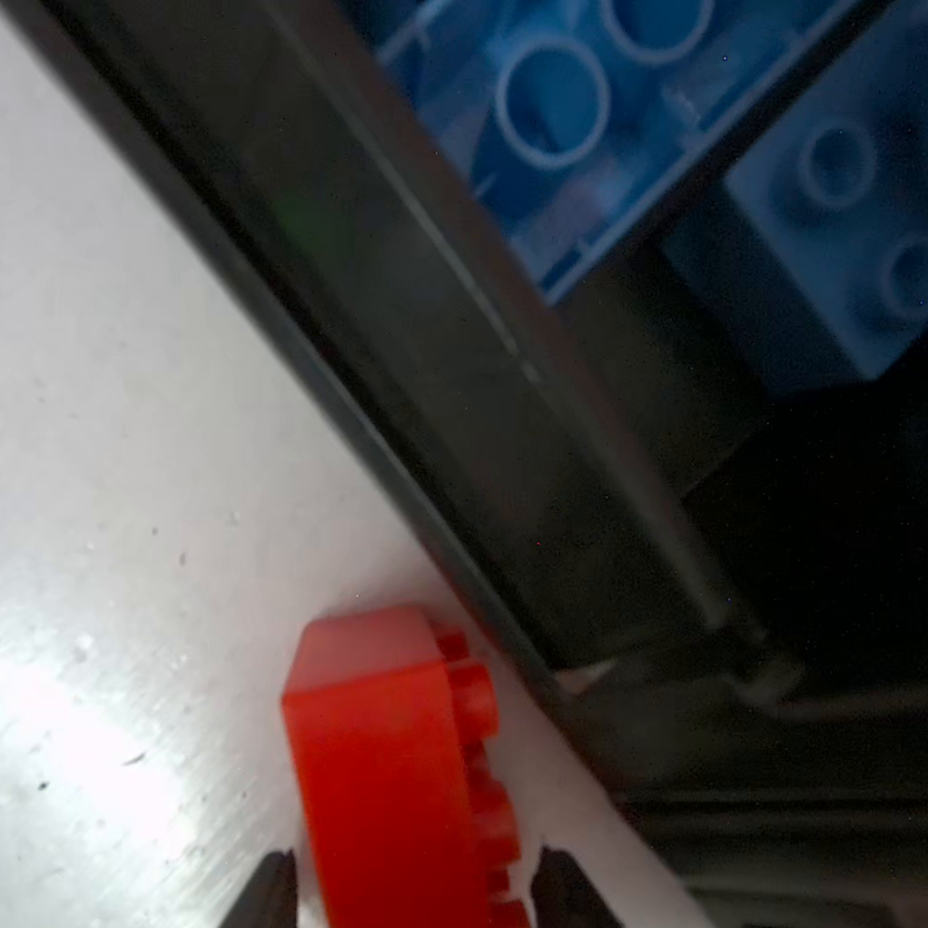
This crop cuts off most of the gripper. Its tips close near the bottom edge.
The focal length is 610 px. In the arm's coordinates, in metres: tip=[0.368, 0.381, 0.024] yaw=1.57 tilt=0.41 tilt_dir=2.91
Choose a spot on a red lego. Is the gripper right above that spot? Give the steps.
Red lego: at (399, 846)
Where the gripper would land: (422, 889)
Error right in the picture ≈ -0.004 m
Error up in the picture ≈ 0.019 m
Picture right, in the arm's axes = (cos(yaw), sin(yaw)) = (cos(1.57), sin(1.57)) = (0.001, 1.000)
Picture up, in the arm's axes = (-sin(yaw), cos(yaw)) = (-1.000, 0.001)
Move = error right × picture right + error up × picture up = -0.004 × (0.001, 1.000) + 0.019 × (-1.000, 0.001) = (-0.019, -0.004) m
Target = tip + move = (0.368, 0.381) + (-0.019, -0.004) = (0.349, 0.377) m
Length of the move = √((-0.019)² + (-0.004)²) = 0.019 m
Lined up (within 0.02 m)? 0.019 < 0.02, so yes
